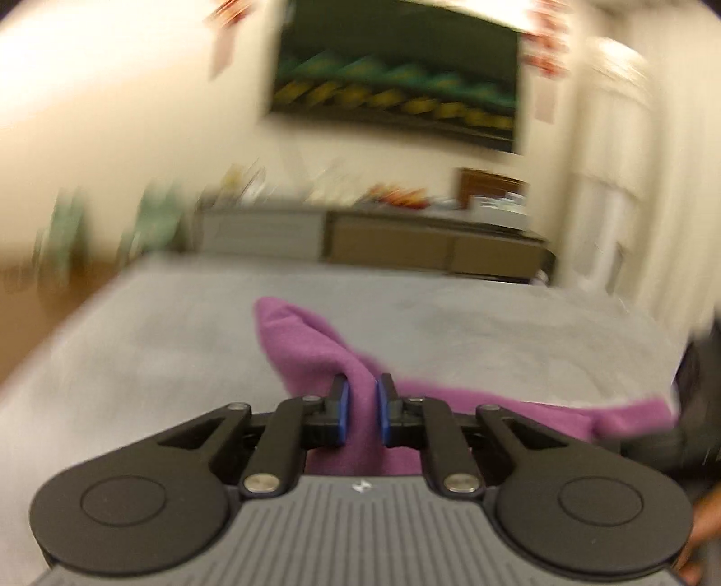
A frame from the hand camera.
The depth of the point at [145, 382] is 0.3 meters.
The estimated depth of the point at [150, 88] from the camera is 1.4 meters.
Taking depth into account, the point at [150, 88] and the point at [121, 395] are 2.0 meters apart.
The estimated depth of the point at [408, 141] from the camera is 1.7 meters.
The real-world distance between the point at [408, 141] and the point at [456, 342] is approximately 1.5 meters.
In the depth comparison of the point at [456, 342] and the point at [197, 56], the closer one is the point at [456, 342].
The straight-line distance between the point at [522, 117] and the point at [197, 56] is 1.9 meters.
Between the point at [121, 395] and the point at [522, 117], the one that lies farther from the camera is the point at [522, 117].
